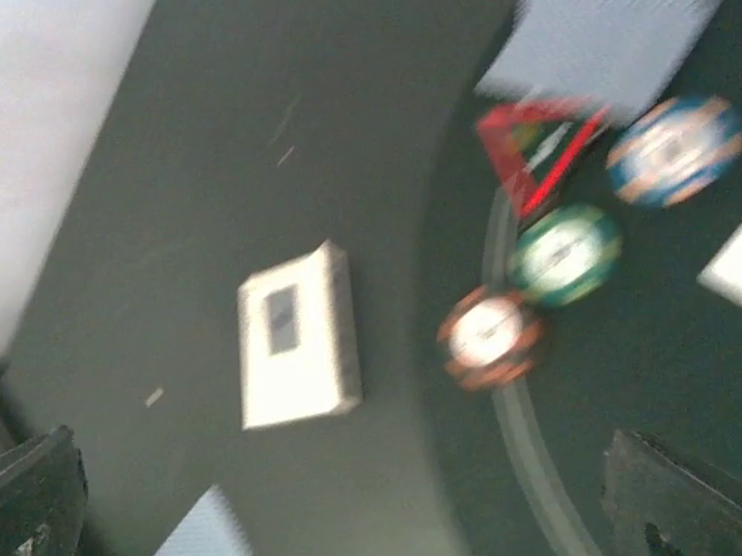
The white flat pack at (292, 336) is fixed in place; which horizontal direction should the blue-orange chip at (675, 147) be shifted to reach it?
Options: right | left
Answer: left
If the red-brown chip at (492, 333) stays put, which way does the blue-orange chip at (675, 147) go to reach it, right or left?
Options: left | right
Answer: left
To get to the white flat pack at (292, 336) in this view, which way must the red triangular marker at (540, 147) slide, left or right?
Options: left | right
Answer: left
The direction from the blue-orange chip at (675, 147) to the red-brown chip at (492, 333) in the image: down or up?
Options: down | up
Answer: down
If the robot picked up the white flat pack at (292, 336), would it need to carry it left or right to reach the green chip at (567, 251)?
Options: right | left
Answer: right
